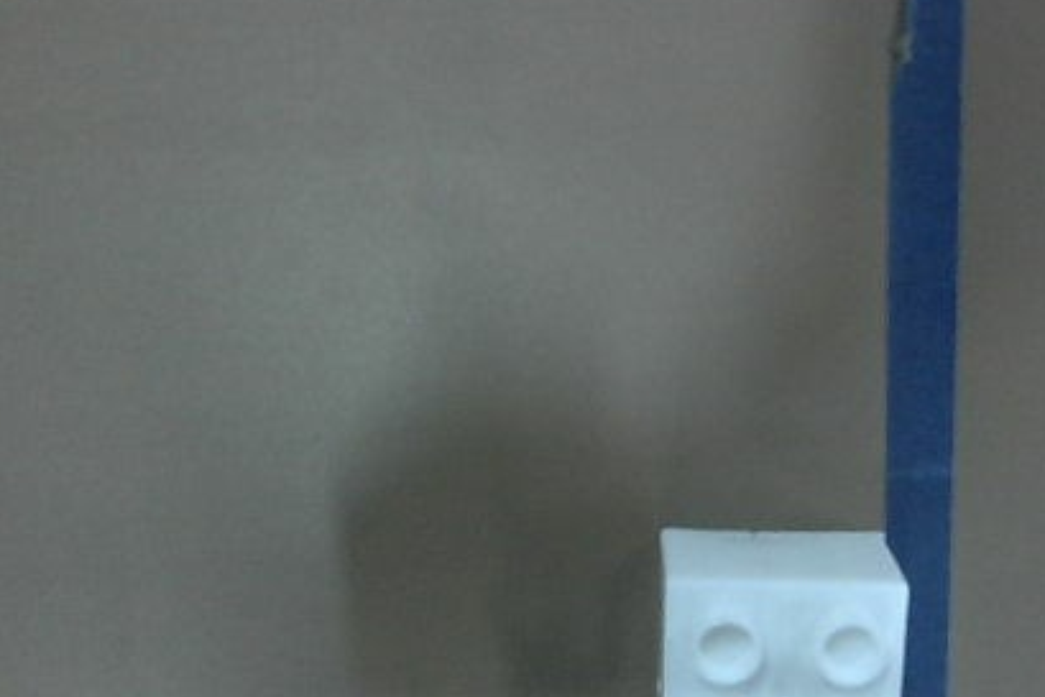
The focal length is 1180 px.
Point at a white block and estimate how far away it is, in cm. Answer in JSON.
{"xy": [785, 624], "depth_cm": 15.8}
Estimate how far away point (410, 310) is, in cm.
16.8
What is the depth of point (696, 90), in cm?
16.3
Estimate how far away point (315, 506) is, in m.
0.173
